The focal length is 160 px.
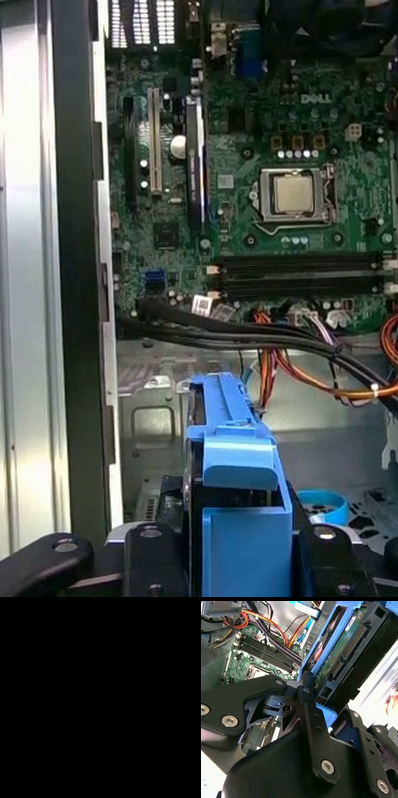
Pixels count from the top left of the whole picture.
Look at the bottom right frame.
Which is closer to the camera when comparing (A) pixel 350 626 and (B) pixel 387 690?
(A) pixel 350 626

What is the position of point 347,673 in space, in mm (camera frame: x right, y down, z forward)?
(33, -18, 109)

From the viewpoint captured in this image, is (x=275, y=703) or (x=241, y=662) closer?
(x=275, y=703)

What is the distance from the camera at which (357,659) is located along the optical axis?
0.103 m

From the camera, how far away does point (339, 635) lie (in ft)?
0.413

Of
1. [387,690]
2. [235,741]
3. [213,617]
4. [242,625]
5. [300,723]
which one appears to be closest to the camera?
[235,741]

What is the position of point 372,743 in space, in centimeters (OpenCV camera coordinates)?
(4.2, 2.5, 9.0)

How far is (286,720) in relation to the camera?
11.8 cm

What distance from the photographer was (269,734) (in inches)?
18.26

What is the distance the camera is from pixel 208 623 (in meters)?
0.390

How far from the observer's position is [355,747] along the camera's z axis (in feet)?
0.300

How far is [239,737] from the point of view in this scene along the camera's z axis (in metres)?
0.068

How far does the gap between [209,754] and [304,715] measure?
4.6 centimetres

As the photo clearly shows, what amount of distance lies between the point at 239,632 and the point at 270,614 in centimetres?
10.7

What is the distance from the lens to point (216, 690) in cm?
8.0

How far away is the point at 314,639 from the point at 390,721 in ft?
1.028

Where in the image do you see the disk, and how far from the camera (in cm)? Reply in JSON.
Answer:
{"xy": [343, 662], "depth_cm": 10.8}

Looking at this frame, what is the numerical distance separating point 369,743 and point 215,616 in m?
0.292
